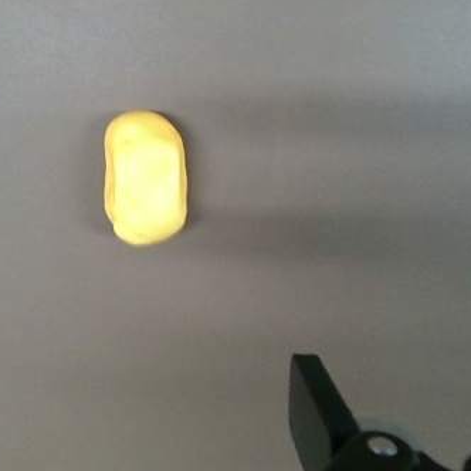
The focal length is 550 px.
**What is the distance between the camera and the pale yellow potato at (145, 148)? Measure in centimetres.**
34.0 centimetres

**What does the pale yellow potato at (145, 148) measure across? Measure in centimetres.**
5.1 centimetres

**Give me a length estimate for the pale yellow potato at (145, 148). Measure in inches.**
3.4 inches

